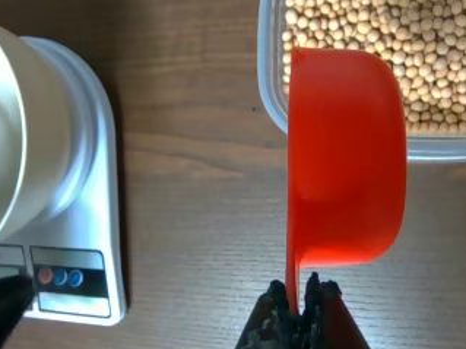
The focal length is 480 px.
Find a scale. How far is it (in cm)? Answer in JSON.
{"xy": [63, 250], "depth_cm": 36.1}
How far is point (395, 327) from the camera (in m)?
0.319
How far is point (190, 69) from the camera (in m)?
0.348
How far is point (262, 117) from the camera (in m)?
0.336
